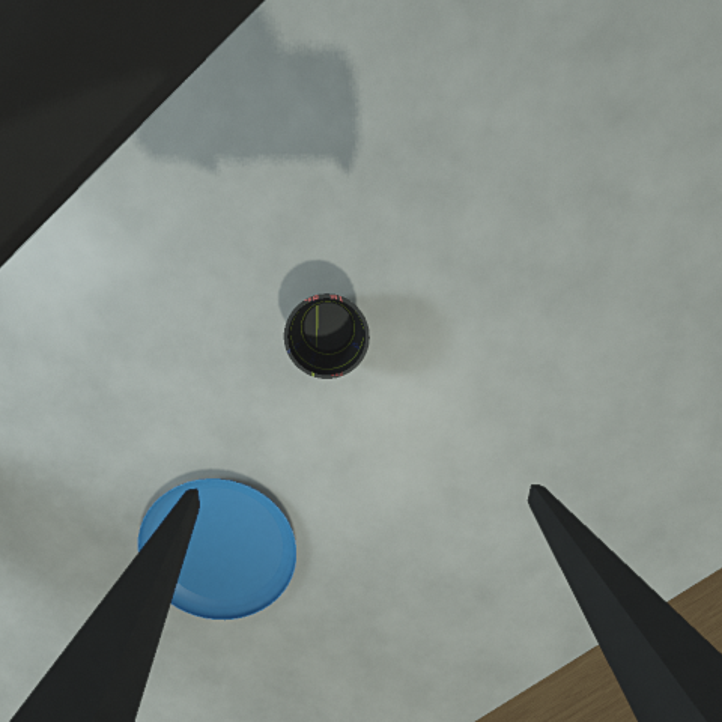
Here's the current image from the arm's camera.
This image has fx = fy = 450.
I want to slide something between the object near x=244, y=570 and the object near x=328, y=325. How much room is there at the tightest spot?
Around 0.143 metres.

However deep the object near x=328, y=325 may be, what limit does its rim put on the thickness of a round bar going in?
Around 0.062 metres.

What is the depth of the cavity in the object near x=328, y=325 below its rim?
Around 0.058 metres.

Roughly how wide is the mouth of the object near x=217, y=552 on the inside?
Around 0.159 metres.

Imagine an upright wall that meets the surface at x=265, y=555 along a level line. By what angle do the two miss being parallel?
Around 90°.

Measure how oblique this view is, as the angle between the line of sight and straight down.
Around 13°.

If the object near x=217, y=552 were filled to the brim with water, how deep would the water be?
Around 0.011 metres.

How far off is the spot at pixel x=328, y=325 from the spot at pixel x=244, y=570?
Around 0.273 metres.

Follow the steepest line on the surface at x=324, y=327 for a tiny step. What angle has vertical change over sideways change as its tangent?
Around 0°.

